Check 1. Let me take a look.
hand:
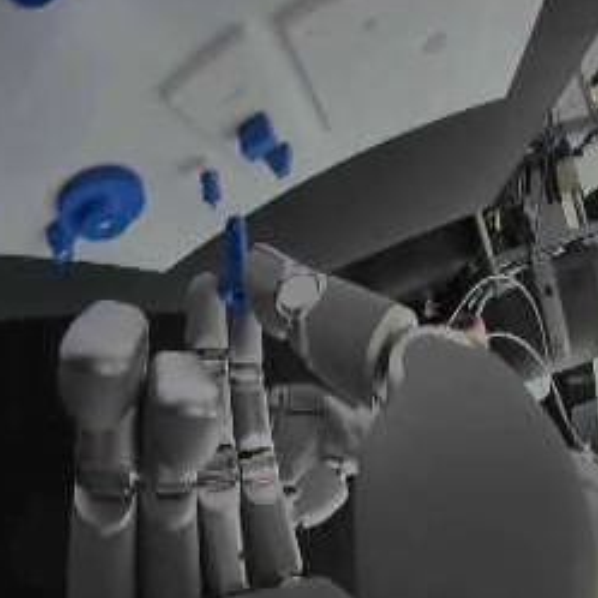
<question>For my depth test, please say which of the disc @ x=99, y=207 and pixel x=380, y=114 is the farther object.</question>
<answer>pixel x=380, y=114</answer>
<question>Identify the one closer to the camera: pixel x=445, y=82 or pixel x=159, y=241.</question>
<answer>pixel x=445, y=82</answer>
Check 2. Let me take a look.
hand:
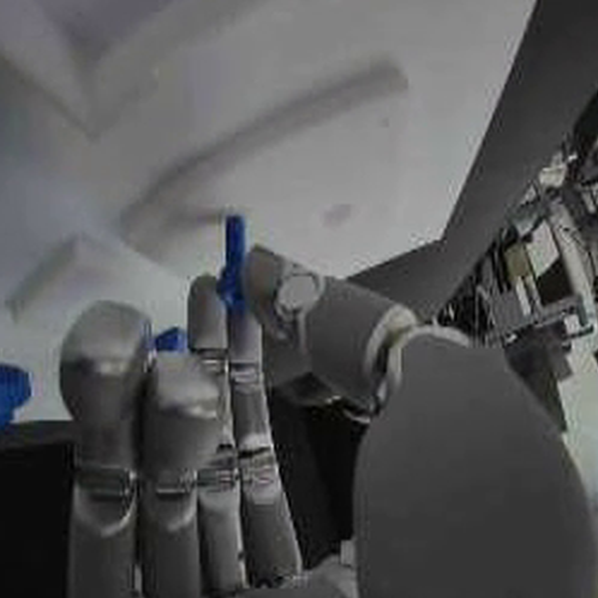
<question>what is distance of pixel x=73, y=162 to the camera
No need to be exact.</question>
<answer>approx. 8 cm</answer>
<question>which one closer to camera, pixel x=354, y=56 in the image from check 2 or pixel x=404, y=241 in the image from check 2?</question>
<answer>pixel x=354, y=56 in the image from check 2</answer>
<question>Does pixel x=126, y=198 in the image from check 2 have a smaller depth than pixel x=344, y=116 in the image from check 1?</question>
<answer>yes</answer>
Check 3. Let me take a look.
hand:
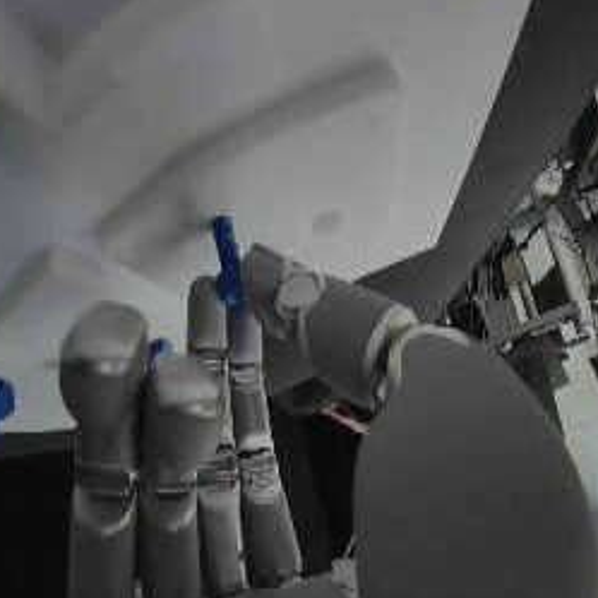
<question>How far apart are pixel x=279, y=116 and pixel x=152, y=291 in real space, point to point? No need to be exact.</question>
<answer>approx. 9 cm</answer>
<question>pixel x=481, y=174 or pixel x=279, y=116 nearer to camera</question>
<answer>pixel x=279, y=116</answer>
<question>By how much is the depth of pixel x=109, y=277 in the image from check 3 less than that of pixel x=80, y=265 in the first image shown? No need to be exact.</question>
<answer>15 cm</answer>
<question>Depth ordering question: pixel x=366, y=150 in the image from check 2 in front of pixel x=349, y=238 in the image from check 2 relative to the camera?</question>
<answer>yes</answer>
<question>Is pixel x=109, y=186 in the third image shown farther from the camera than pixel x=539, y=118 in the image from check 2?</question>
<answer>no</answer>
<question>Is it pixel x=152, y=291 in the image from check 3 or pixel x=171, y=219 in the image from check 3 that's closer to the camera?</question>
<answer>pixel x=171, y=219 in the image from check 3</answer>
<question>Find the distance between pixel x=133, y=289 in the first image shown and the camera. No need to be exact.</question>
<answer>approx. 39 cm</answer>
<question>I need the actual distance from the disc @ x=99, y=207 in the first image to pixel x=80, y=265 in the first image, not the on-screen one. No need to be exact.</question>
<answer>approx. 12 cm</answer>
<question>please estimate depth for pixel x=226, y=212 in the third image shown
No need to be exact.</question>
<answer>approx. 12 cm</answer>
